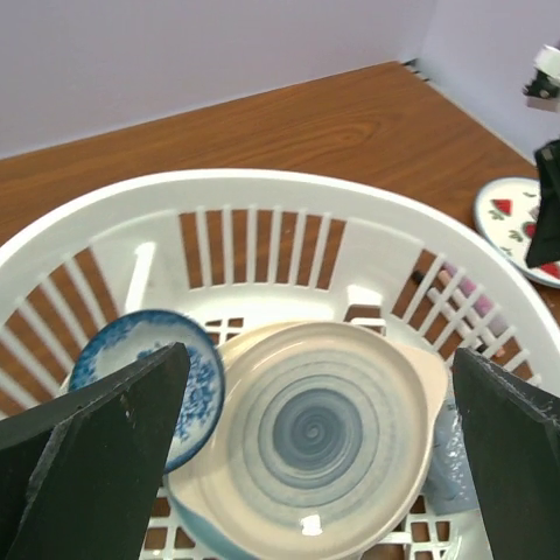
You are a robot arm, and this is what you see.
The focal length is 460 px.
The lateral shift required before the jaws line up with the blue-patterned bowl at (140, 333) is 15 cm left.
In the left-right direction, the white basket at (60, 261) is displaced from the claw by 20 cm left.
The blue-patterned bowl at (140, 333) is at a depth of 35 cm.
